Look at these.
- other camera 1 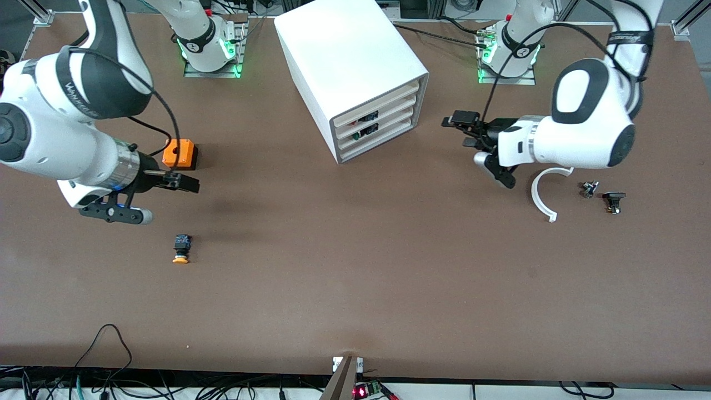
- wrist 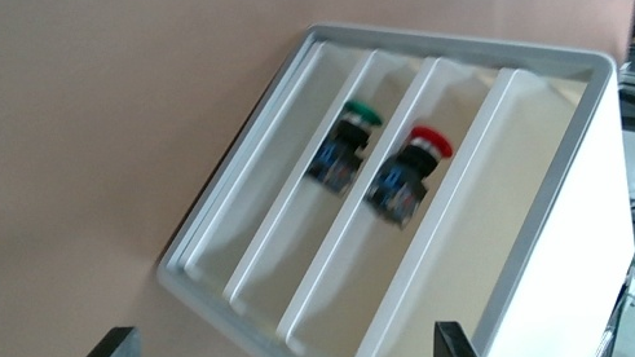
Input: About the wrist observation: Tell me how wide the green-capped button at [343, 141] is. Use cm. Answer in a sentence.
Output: I'd put it at 3.1 cm.
